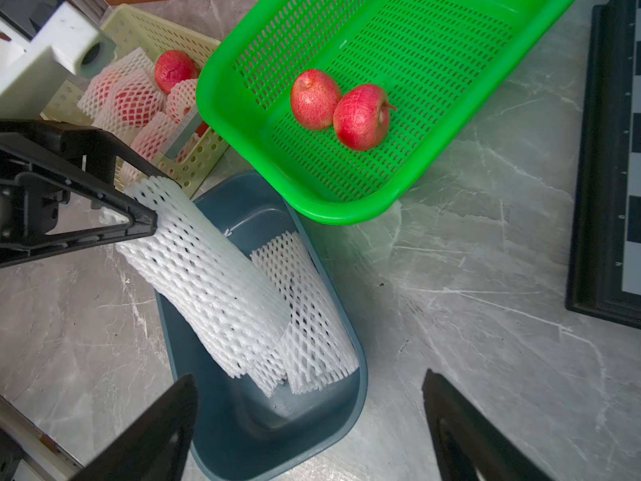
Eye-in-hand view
In the camera frame (x right, y down, z forward), what are the coordinates of the bare red apple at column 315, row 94 if the origin is placed at the point where the gripper's fingertips meet? Use millimetres. Answer: [5, -197, 207]
